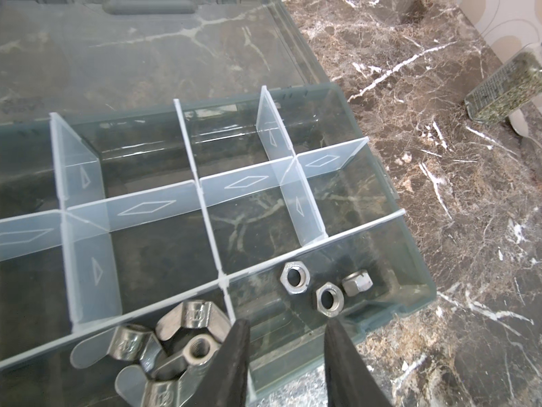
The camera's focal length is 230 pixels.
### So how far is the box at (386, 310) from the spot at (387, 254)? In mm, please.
about 63 mm

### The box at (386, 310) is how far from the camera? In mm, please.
about 155 mm

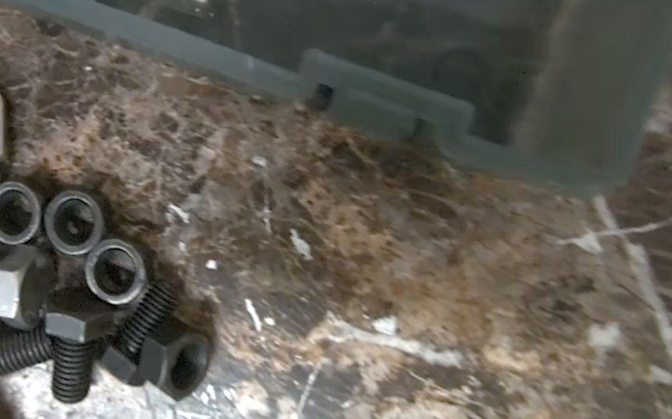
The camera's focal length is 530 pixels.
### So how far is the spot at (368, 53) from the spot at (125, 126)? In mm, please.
about 83 mm

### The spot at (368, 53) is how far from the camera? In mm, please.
about 179 mm

